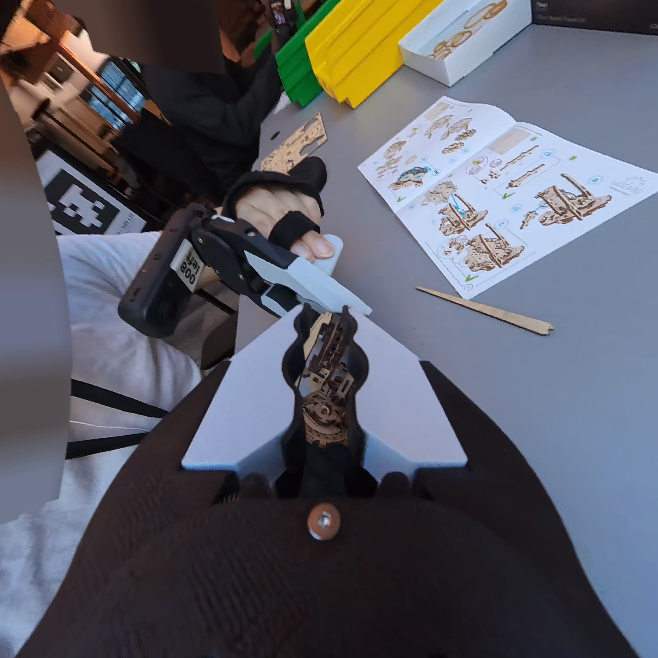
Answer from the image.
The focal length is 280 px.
In this picture, how far from the camera is point (x=273, y=471)? 0.072 m
What distance separates point (x=369, y=198) from point (x=649, y=197)? 0.255 m
Quick check: how far is point (x=278, y=180) from point (x=394, y=229)? 0.139 m
